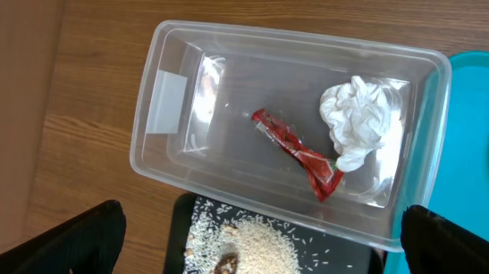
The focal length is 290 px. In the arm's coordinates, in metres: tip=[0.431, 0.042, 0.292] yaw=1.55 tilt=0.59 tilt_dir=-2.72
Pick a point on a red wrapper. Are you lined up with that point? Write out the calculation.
Red wrapper: pixel (324, 175)
Spot straight below the gripper: (324, 157)
Offset right in the picture: about -0.001 m
Offset up in the picture: about -0.021 m
Picture right, in the arm's axes = (cos(yaw), sin(yaw)) = (cos(1.55), sin(1.55)) = (0.021, 1.000)
Picture up, in the arm's axes = (-sin(yaw), cos(yaw)) = (-1.000, 0.021)
Move = offset right * picture right + offset up * picture up = -0.001 * (0.021, 1.000) + (-0.021) * (-1.000, 0.021) = (0.021, -0.001) m
New position = tip + move = (0.431, 0.042) + (0.021, -0.001) = (0.452, 0.041) m
Distance to move = sqrt(0.021^2 + (-0.001)^2) = 0.021 m
Lined up (within 0.02 m)? 0.021 >= 0.02, so no
